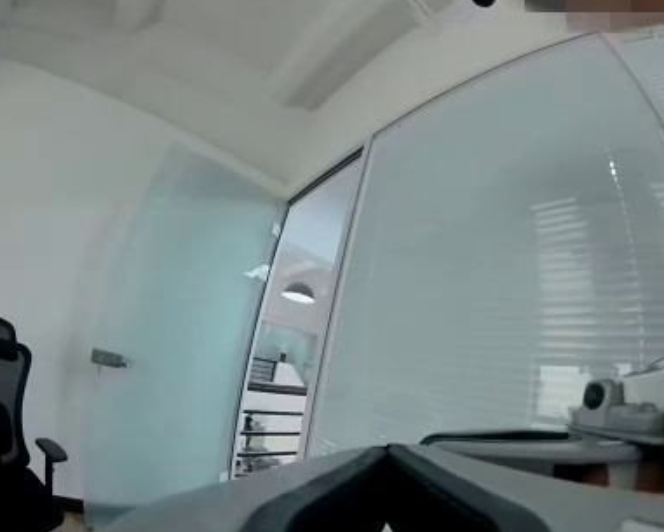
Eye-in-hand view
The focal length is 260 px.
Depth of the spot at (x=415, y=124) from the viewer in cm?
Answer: 109.4
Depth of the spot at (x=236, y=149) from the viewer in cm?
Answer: 205.7
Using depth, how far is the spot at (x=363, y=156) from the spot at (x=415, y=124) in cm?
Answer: 32.3
